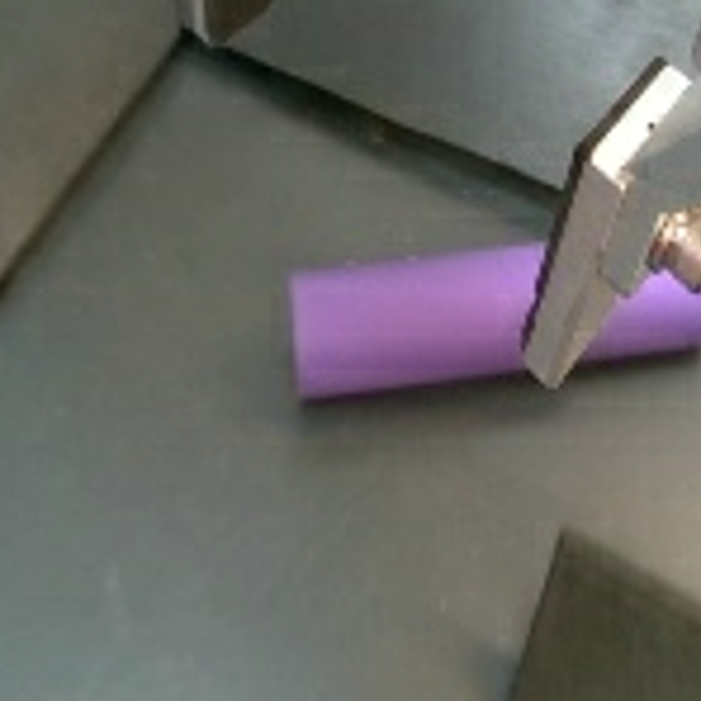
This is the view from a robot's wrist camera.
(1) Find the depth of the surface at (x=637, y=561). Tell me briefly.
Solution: Looking through the camera, the surface at (x=637, y=561) is about 23.7 cm away.
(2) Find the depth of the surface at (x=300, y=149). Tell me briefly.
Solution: Looking through the camera, the surface at (x=300, y=149) is about 31.3 cm away.
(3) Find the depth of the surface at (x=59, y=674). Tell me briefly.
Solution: Looking through the camera, the surface at (x=59, y=674) is about 21.5 cm away.
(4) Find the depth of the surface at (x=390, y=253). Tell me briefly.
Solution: Looking through the camera, the surface at (x=390, y=253) is about 28.9 cm away.
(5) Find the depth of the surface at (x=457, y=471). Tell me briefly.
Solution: Looking through the camera, the surface at (x=457, y=471) is about 24.8 cm away.
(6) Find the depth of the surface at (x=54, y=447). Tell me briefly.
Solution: Looking through the camera, the surface at (x=54, y=447) is about 24.7 cm away.
